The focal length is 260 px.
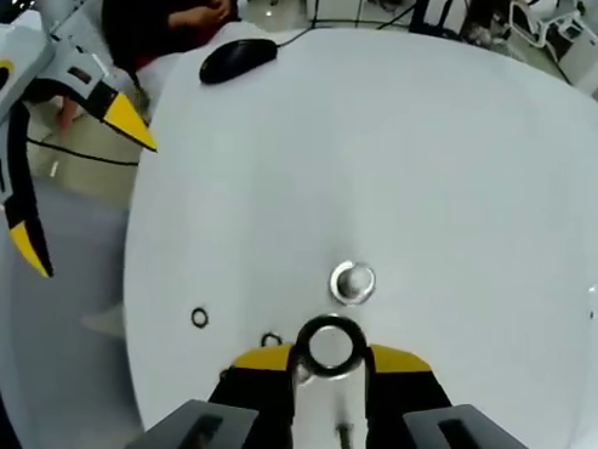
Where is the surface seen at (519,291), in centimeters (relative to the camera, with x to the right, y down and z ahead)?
(22.5, 6.8, 18.6)

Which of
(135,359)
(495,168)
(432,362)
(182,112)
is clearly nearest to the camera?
(432,362)

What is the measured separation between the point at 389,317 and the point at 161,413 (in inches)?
9.79

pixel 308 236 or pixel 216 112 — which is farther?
pixel 216 112

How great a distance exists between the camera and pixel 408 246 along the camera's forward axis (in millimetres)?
212

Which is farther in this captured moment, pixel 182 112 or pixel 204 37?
pixel 204 37

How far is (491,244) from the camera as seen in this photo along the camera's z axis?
20.4 cm

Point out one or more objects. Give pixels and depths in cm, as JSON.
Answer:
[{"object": "large washer", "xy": [303, 350], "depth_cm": 12.1}]

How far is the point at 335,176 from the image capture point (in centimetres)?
23.7

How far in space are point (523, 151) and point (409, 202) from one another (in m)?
0.203

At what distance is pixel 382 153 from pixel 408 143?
0.033m

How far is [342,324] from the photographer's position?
12.5 cm

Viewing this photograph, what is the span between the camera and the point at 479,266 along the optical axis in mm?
200

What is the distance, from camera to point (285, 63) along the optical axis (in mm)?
291

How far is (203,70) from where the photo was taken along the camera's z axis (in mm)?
272

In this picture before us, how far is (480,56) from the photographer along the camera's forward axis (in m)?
0.287

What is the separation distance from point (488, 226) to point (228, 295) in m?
0.259

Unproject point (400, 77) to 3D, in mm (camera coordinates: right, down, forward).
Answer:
(125, -191, 272)
